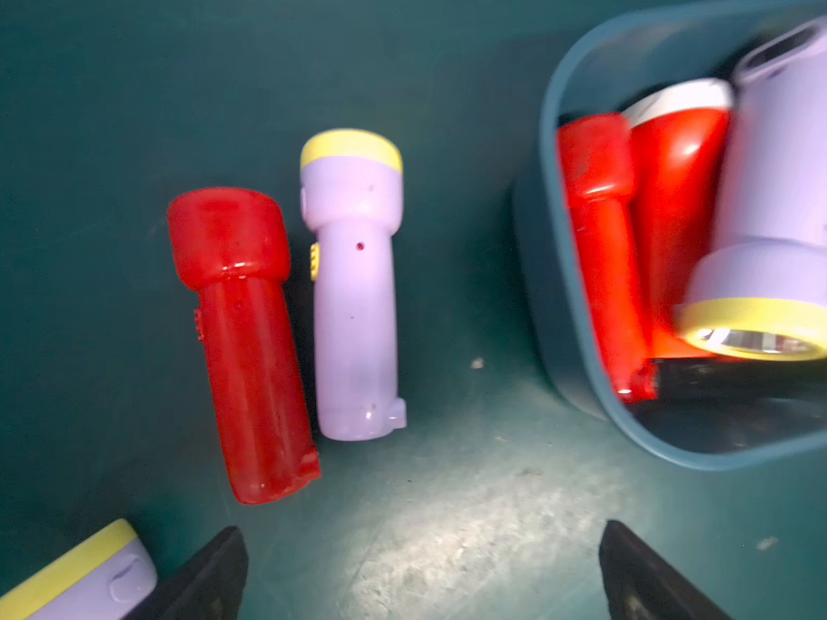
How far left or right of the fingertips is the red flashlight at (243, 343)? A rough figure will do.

left: 7 centimeters

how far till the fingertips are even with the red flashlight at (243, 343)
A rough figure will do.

6 centimeters

